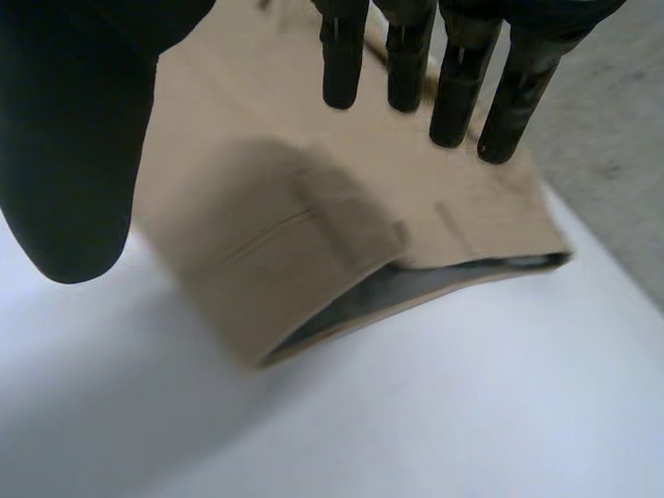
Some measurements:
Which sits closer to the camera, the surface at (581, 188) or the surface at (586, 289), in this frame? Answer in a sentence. When the surface at (581, 188) and the surface at (586, 289) are compared by distance to the camera, the closer is the surface at (586, 289).
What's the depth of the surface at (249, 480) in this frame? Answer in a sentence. The surface at (249, 480) has a depth from the camera of 146 millimeters.
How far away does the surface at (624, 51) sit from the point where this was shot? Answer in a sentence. In this image, the depth of the surface at (624, 51) is roughly 529 millimeters.
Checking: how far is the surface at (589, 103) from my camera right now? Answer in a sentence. Seen from the camera, the surface at (589, 103) lies at a depth of 564 millimeters.
